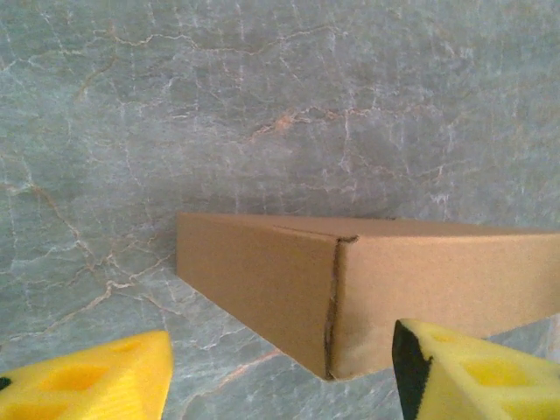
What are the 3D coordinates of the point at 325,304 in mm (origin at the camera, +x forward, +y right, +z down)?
(96, 14, 26)

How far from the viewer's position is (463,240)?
12.8 centimetres

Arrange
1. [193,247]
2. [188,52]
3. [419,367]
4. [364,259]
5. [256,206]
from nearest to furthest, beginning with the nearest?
[419,367], [364,259], [193,247], [188,52], [256,206]

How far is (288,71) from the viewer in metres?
0.243

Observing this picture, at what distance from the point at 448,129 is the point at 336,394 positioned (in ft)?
0.916

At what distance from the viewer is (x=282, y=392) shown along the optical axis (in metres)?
0.265

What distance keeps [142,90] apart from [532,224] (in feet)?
1.755

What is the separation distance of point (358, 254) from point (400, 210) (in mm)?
245

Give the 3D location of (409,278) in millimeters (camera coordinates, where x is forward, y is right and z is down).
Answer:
(110, 43, 22)

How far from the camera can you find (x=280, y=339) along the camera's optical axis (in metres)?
0.115

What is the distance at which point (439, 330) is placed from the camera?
82mm

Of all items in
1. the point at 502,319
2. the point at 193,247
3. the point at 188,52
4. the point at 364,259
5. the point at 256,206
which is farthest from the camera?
the point at 256,206

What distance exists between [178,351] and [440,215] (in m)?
0.285

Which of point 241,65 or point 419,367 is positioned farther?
point 241,65

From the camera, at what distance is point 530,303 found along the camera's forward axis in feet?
0.530

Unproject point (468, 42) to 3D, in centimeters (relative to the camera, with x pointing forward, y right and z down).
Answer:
(36.1, 20.4, -17.8)

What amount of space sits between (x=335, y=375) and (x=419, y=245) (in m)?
0.049

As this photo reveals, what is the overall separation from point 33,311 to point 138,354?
13.6 centimetres

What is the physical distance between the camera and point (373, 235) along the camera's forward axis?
0.336 ft

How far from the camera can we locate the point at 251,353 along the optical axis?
0.809ft

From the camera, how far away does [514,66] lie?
418mm

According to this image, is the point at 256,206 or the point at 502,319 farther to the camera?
the point at 256,206
